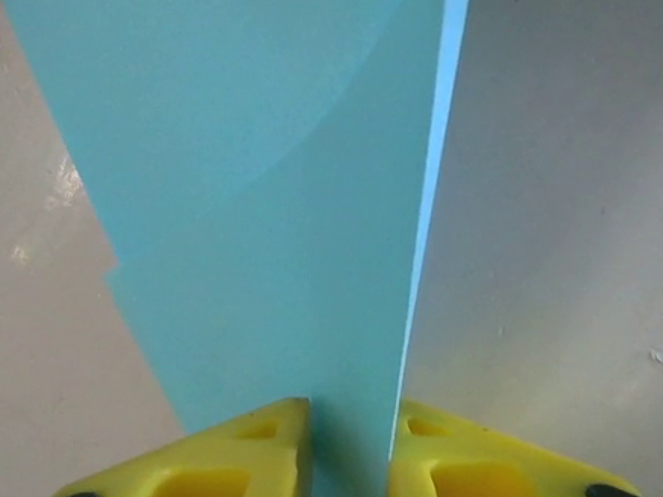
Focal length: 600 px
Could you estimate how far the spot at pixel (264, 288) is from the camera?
About 11 centimetres
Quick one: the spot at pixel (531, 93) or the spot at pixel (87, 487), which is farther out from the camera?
The spot at pixel (531, 93)
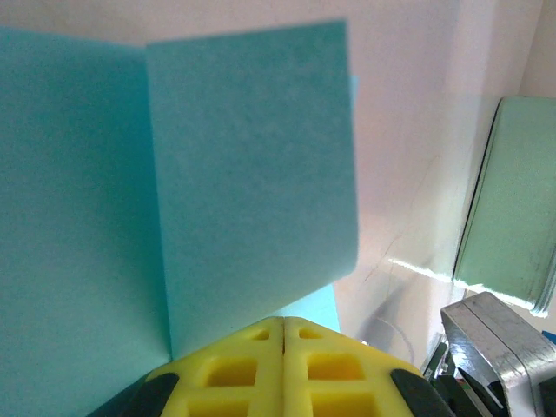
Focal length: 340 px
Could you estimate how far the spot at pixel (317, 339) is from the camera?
About 8 centimetres
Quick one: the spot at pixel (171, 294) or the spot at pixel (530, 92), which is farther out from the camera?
The spot at pixel (530, 92)
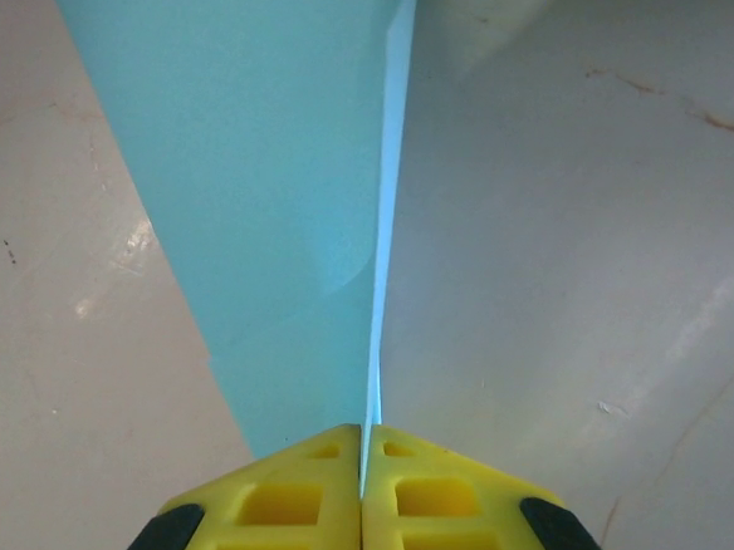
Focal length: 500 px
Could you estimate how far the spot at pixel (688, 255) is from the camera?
About 10 centimetres
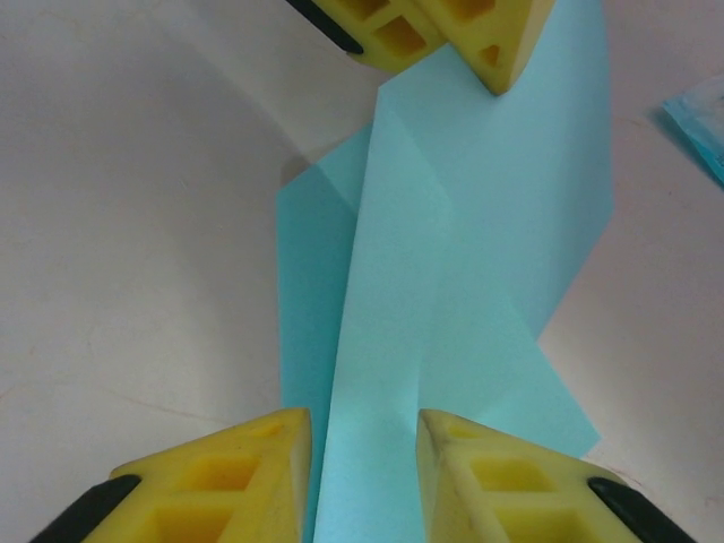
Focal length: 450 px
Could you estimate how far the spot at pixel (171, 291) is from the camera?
About 13 centimetres
